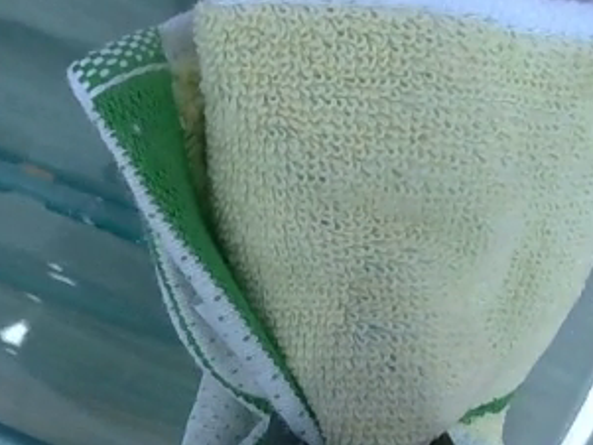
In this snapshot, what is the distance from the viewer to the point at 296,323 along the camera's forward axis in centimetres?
10.3

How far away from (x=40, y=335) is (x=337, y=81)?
0.265m

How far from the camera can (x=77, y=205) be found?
1.011 feet

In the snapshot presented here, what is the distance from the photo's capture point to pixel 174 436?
0.335 meters

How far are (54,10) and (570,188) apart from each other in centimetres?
22.8

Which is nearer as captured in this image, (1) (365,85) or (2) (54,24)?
(1) (365,85)

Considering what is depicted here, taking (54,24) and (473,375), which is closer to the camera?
(473,375)

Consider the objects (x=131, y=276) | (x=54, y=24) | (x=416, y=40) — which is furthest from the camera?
(x=131, y=276)

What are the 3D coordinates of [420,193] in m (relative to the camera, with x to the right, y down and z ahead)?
(0.016, -0.004, 0.099)

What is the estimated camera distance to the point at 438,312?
10.3 centimetres

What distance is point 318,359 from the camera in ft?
0.340

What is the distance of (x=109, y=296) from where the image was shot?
1.046 ft

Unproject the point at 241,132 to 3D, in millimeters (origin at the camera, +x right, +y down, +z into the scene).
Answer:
(-6, -11, 99)

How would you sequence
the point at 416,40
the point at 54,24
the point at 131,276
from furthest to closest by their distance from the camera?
the point at 131,276, the point at 54,24, the point at 416,40

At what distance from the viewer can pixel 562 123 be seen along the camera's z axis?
10.2 centimetres

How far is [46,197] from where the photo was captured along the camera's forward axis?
0.309 m

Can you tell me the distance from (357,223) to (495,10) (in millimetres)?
31

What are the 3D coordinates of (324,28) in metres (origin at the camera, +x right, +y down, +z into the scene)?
(0.003, -0.022, 0.093)

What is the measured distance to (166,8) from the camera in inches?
11.15

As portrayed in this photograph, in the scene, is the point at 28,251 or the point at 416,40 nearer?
the point at 416,40

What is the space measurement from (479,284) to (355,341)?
1.9cm

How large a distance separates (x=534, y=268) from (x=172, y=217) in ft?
0.166
